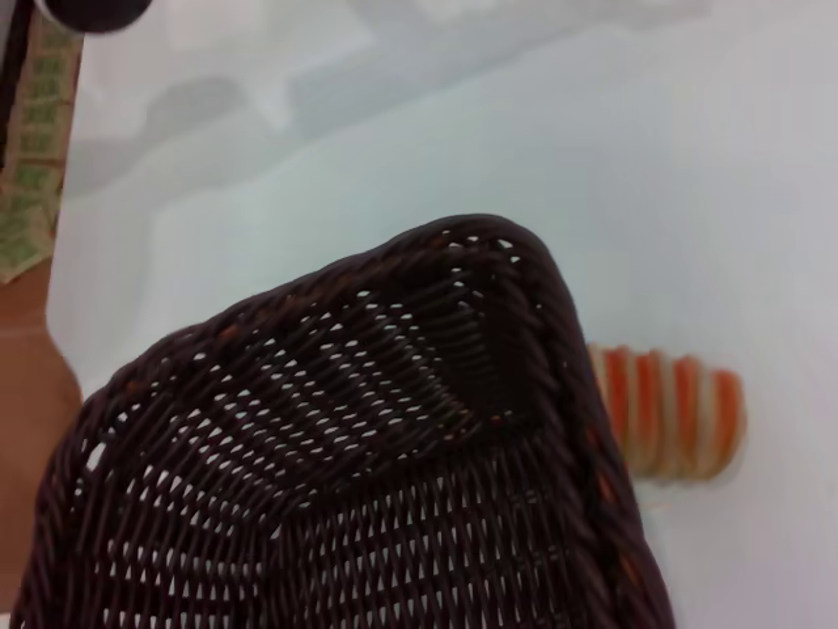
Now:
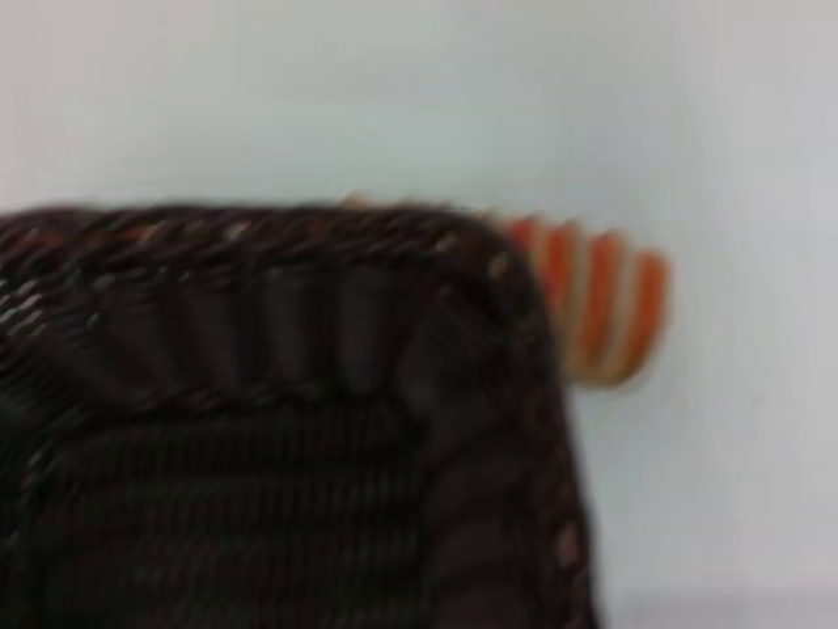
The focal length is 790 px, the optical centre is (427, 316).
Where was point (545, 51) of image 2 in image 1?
[615, 235]
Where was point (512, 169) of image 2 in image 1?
[597, 323]
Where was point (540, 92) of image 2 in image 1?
[613, 264]
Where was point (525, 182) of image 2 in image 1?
[608, 332]
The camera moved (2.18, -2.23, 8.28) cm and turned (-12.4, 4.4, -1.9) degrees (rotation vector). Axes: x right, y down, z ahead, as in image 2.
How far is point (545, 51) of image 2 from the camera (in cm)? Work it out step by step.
Same point in image 1: (615, 235)
Lens distortion: small
Without the rotation = (615, 235) rotated by (12.4, -4.4, 1.9) degrees = (564, 64)
Parallax in x = 564 - 545 = 19 px
Pixels from centre = 564 - 427 = 137 px
Depth = (focal length × move right - pixels from centre × move ahead) / parallax = (790 × 2.18 - 137 × 8.28) / 19 = (1722.2 - 1134.36) / 19 = 587.84 / 19 = 30.9 cm
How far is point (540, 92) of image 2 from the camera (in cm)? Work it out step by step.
Same point in image 1: (613, 264)
Lens distortion: small
Without the rotation = (613, 264) rotated by (12.4, -4.4, 1.9) degrees = (560, 95)
Parallax in x = 560 - 540 = 20 px
Pixels from centre = 560 - 427 = 133 px
Depth = (focal length × move right - pixels from centre × move ahead) / parallax = (790 × 2.18 - 133 × 8.28) / 20 = (1722.2 - 1101.24) / 20 = 620.96 / 20 = 31.0 cm
